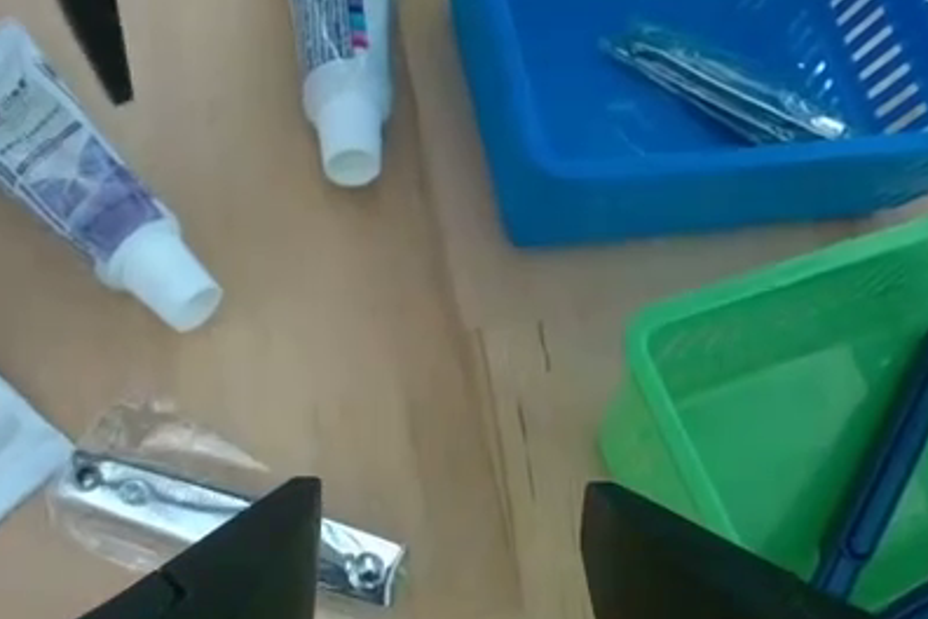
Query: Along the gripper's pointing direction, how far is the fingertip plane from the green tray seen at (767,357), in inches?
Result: ~4 in
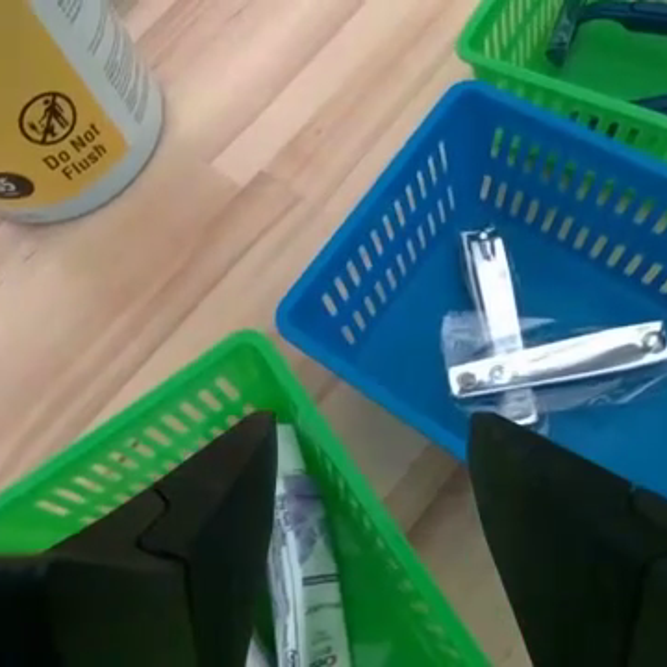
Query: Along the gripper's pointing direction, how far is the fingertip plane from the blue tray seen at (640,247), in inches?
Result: ~4 in
